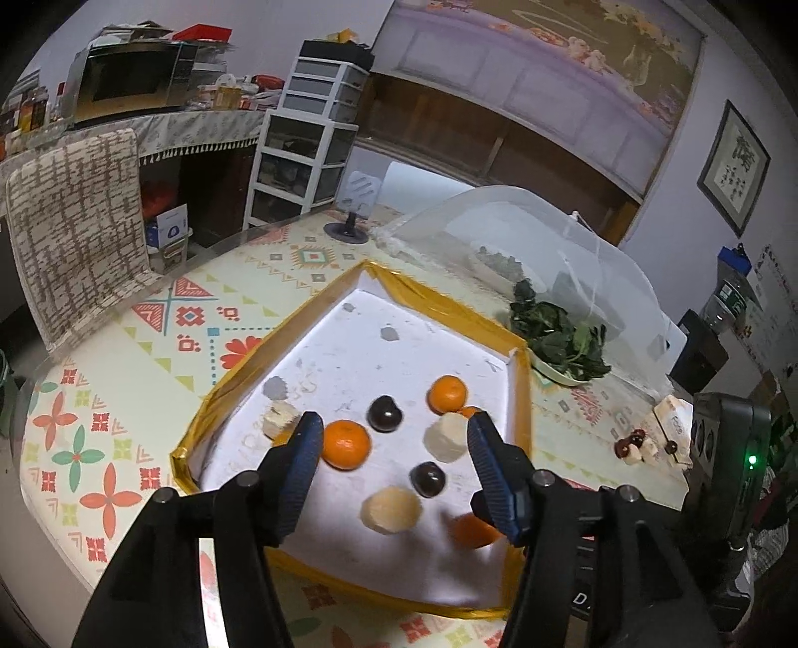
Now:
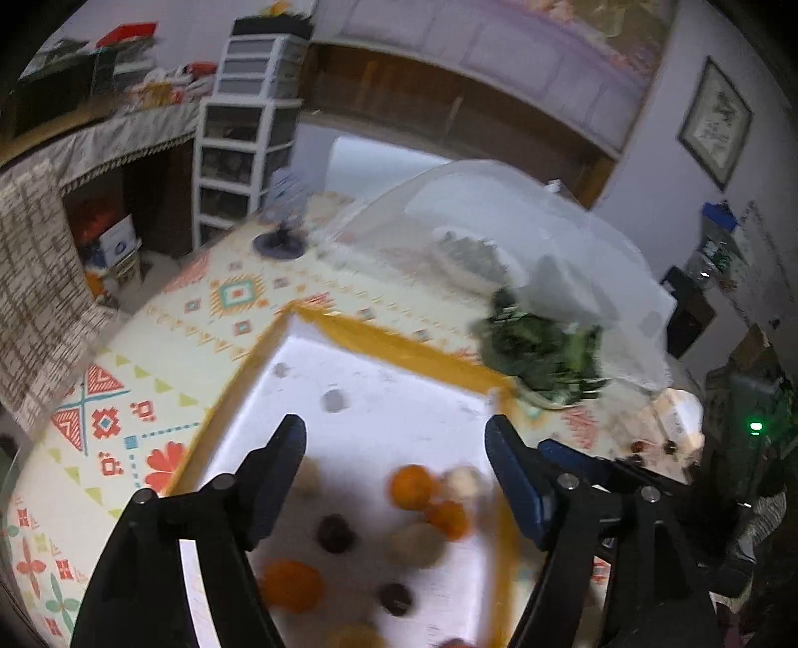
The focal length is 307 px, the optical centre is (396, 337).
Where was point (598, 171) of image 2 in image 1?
[623, 216]
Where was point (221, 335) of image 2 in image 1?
[301, 278]
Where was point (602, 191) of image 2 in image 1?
[625, 234]
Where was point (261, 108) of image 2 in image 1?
[322, 126]
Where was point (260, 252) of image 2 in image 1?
[330, 234]
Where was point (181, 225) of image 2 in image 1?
[229, 224]
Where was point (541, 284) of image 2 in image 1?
[557, 292]
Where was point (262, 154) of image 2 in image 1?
[318, 169]
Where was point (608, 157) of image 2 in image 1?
[632, 202]
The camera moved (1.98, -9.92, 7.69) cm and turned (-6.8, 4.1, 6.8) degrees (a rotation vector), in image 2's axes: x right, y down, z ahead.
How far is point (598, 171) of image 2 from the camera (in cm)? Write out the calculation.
In image 1: (623, 216)
Lens distortion: too large to triangulate
Depth ≈ 109.1 cm
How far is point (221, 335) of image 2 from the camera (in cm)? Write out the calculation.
In image 1: (301, 278)
Lens distortion: too large to triangulate
Depth ≈ 27.7 cm
